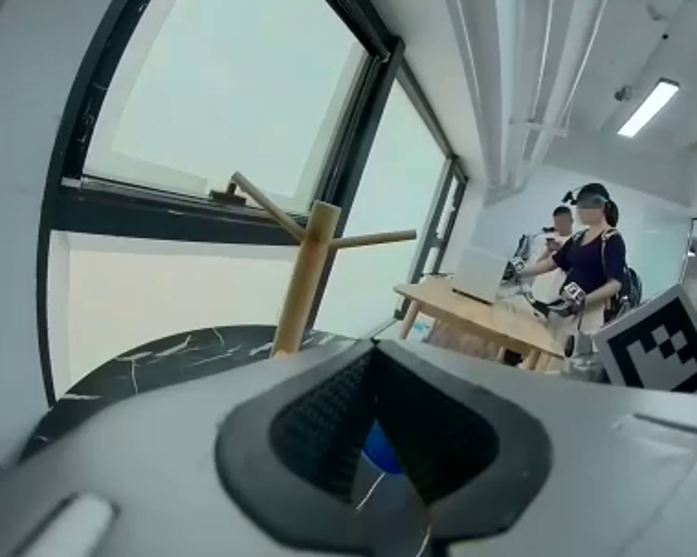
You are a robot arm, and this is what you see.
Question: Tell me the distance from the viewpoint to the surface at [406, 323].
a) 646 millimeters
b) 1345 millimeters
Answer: b

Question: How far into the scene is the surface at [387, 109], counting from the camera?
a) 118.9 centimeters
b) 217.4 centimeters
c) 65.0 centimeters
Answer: a

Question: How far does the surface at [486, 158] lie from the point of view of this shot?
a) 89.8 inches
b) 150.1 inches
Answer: a

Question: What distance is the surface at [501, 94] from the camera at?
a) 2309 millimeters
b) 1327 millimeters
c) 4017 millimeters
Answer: b

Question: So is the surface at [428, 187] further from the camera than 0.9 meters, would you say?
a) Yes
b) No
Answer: a

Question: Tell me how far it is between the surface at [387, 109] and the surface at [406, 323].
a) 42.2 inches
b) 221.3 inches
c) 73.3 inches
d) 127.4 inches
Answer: a

